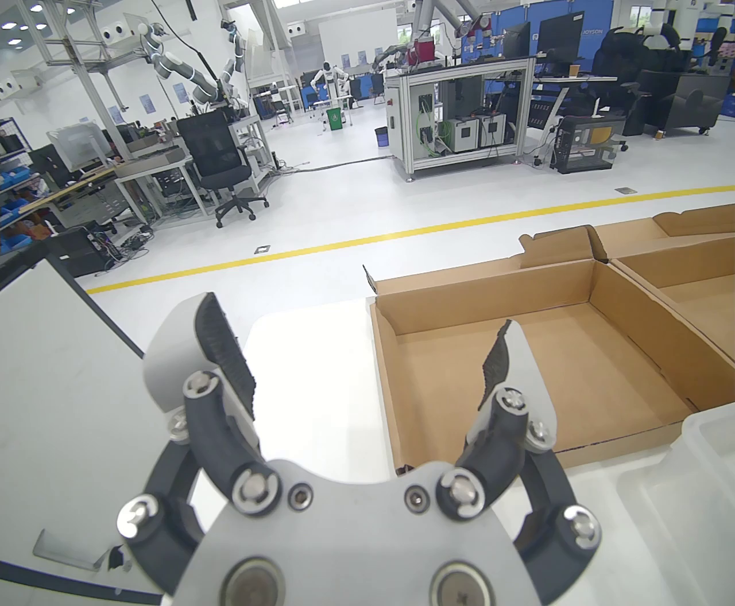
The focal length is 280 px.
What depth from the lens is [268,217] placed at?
9.174ft

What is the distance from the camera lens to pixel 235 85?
143.86 inches

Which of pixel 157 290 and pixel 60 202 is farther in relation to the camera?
pixel 60 202

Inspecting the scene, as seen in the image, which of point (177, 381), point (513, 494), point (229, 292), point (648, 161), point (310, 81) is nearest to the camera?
point (177, 381)

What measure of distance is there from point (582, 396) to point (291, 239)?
2.32 m

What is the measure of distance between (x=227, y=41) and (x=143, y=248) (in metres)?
2.82

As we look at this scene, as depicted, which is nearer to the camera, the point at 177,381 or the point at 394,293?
the point at 177,381

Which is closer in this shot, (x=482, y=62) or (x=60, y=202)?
(x=482, y=62)

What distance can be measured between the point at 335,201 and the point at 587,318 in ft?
8.93

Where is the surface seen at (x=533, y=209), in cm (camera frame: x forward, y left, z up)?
(203.2, -132.7, 73.7)

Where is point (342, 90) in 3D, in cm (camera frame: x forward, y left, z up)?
(569.3, 33.3, 461.8)

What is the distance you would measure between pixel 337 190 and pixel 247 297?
5.930 ft

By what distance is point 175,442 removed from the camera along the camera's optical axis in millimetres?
77

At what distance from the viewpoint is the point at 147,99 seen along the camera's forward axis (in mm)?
3354

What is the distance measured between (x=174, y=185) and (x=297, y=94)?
12.531ft

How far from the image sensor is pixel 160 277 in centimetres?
225.8

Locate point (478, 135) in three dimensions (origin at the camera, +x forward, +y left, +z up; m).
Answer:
(2.671, -1.199, 1.712)

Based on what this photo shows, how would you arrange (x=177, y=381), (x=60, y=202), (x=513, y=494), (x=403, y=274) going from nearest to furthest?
(x=177, y=381) < (x=513, y=494) < (x=403, y=274) < (x=60, y=202)

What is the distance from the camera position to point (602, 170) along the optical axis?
2358 mm

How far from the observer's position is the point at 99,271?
2.66 meters

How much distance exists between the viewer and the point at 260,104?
5605 mm

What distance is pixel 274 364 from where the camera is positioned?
1.341 ft

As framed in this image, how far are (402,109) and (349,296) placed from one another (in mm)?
2051
